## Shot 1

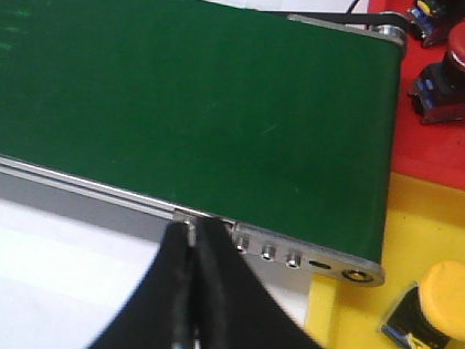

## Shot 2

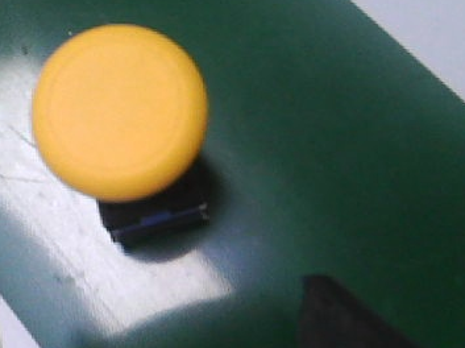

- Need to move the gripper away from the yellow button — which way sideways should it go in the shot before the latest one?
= left
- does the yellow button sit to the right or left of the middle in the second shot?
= left
